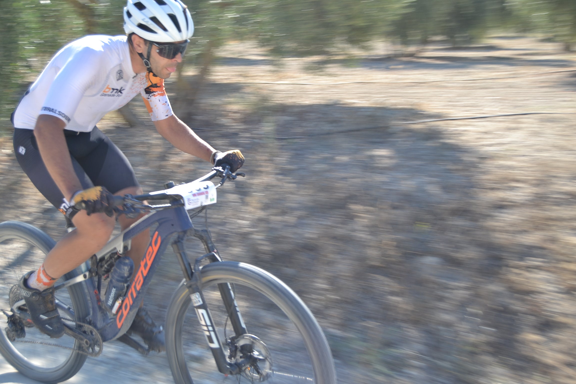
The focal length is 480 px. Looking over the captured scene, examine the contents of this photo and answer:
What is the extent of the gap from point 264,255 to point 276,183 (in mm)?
1066

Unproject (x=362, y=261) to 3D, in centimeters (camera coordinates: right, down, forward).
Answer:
(56, 52, 362)

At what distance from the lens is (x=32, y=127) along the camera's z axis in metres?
2.67

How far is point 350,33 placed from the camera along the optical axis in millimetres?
6625

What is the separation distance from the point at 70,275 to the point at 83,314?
0.80ft

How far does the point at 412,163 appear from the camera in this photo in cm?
474

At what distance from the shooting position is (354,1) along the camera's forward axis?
6.25m

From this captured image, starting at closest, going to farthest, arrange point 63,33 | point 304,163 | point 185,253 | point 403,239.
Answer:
point 185,253, point 403,239, point 304,163, point 63,33

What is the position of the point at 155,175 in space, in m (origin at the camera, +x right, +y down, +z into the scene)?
(-1.46, -0.19, 5.33)

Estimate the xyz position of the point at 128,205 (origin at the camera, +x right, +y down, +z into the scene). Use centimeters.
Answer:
(-75, 6, 228)

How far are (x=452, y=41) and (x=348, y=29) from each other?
11.9m

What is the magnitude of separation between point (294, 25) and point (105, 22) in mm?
2319

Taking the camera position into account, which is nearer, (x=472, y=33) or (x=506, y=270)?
(x=506, y=270)

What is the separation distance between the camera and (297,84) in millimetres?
8883

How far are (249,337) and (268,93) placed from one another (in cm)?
587

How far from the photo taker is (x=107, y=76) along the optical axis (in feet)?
8.30

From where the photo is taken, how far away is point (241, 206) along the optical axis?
4.55m

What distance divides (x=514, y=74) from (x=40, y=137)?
9.72 m

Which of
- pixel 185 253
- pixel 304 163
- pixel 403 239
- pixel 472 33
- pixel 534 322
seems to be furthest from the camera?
pixel 472 33

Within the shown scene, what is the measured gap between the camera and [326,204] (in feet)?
14.1

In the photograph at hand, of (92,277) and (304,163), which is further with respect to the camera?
(304,163)

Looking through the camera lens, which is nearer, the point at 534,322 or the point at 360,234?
the point at 534,322

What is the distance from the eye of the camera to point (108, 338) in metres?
2.71
